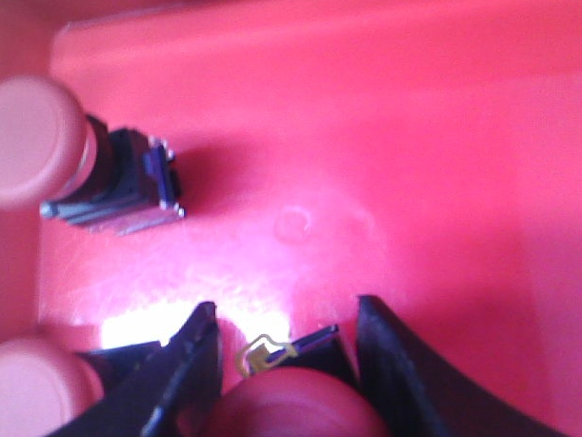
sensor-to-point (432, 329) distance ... 17.6 cm
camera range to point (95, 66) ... 21.6 cm
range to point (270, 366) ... 12.9 cm
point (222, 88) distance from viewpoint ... 20.5 cm
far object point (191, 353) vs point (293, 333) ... point (293, 333)
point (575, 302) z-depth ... 17.1 cm
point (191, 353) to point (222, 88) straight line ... 14.2 cm
